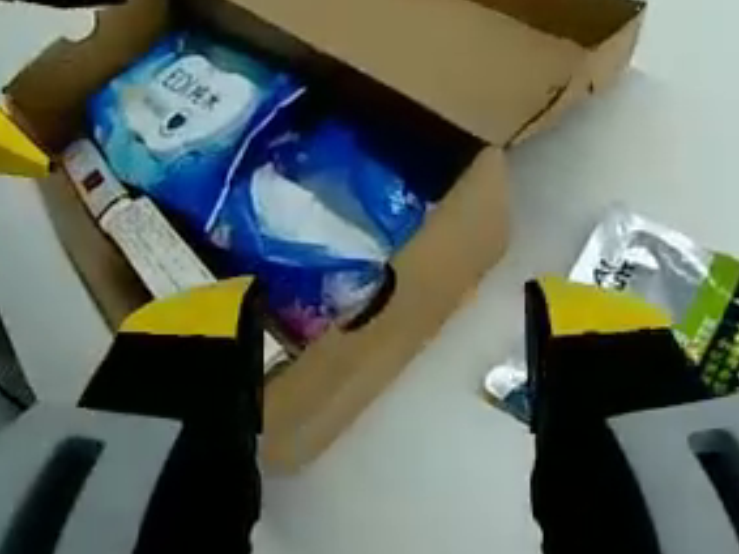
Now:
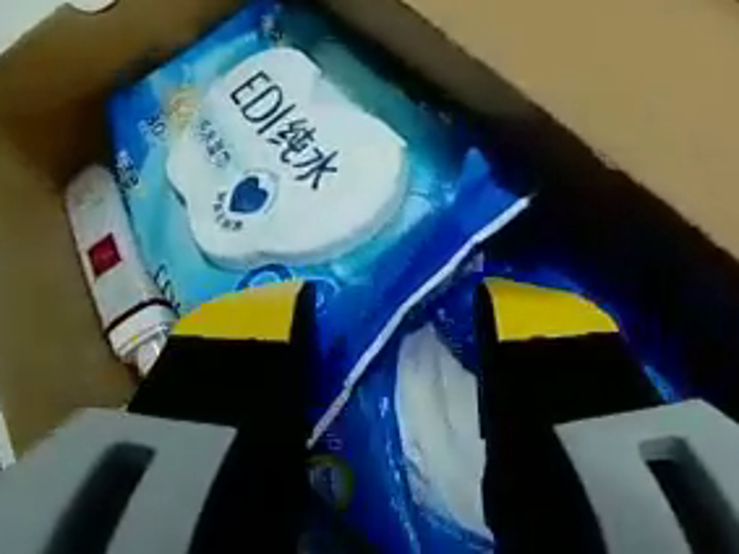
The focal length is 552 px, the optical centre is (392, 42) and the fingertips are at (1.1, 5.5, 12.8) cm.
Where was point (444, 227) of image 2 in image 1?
[267, 107]
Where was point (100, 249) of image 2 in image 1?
[90, 178]
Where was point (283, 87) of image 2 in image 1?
[191, 73]
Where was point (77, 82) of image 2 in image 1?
[68, 88]
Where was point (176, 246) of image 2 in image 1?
[136, 161]
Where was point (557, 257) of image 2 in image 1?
[326, 120]
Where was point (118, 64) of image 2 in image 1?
[92, 76]
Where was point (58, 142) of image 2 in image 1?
[57, 127]
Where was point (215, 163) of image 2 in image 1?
[156, 113]
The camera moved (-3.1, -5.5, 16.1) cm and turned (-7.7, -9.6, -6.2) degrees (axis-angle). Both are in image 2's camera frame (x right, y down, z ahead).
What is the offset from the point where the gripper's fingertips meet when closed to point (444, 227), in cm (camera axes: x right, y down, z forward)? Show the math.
Match in image 1: (267, 107)
Lens distortion: small
Without the rotation = (267, 107) rotated by (7.7, 9.6, 6.2) degrees = (360, 23)
Shift in y = 23 - 227 = -204 px
Pixels from centre = 23 - 42 = -19 px
Depth = (focal length * move down - pixels from centre * move ahead) / shift = (552 * (-5.5) - (-19) * 16.1) / (-204) = (-3036 - (-305.9)) / (-204) = -2730.1 / (-204) = 13.4 cm
Right of the camera ~ 1.3 cm
Down from the camera ~ 4.7 cm
From the fingertips = (right, down, depth) - fingertips = (1.3, 4.7, 13.4) - (1.1, 5.5, 12.8) = (0.2, -0.8, 0.6) cm
Is that point where the fingertips would close? maybe
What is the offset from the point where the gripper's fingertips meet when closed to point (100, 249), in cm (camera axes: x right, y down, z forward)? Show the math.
Match in image 1: (90, 178)
Lens distortion: significant, but it mostly cancels in the depth
Without the rotation = (90, 178) rotated by (7.7, 9.6, 6.2) degrees = (198, 69)
Shift in y = 69 - 249 = -180 px
Pixels from centre = 69 - 42 = 27 px
Depth = (focal length * move down - pixels from centre * move ahead) / shift = (552 * (-5.5) - 27 * 16.1) / (-180) = (-3036 - 434.7) / (-180) = -3470.7 / (-180) = 19.3 cm
Right of the camera ~ -12.0 cm
Down from the camera ~ 8.5 cm
From the fingertips = (right, down, depth) - fingertips = (-12.0, 8.5, 19.3) - (1.1, 5.5, 12.8) = (-13.1, 3.0, 6.5) cm
Is that point where the fingertips would close? no
